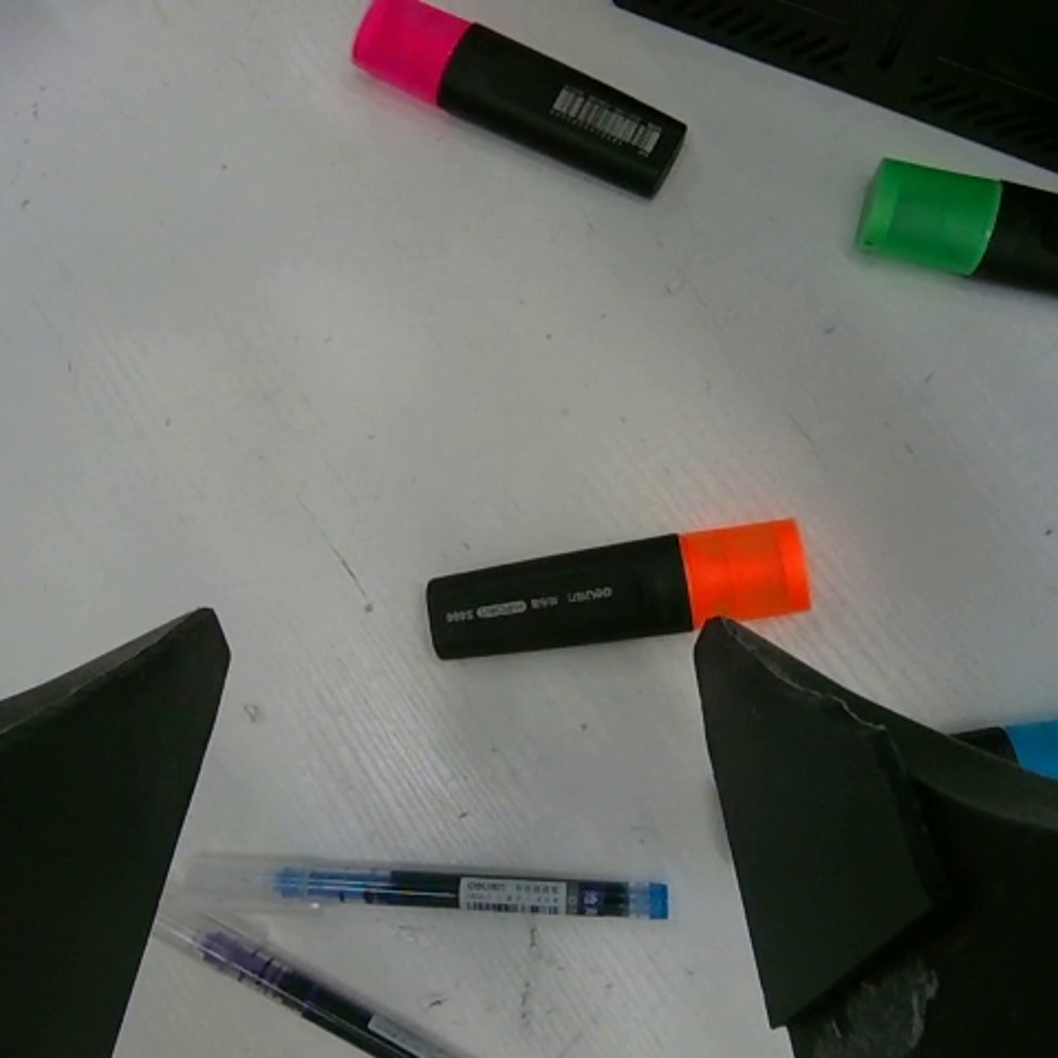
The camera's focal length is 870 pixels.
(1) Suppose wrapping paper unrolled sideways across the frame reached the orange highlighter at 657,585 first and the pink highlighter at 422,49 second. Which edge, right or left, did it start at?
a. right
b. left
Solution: a
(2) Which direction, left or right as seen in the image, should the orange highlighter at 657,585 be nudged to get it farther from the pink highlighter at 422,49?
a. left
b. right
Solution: b
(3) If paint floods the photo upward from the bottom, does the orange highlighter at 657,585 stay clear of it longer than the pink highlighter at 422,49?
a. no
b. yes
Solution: a
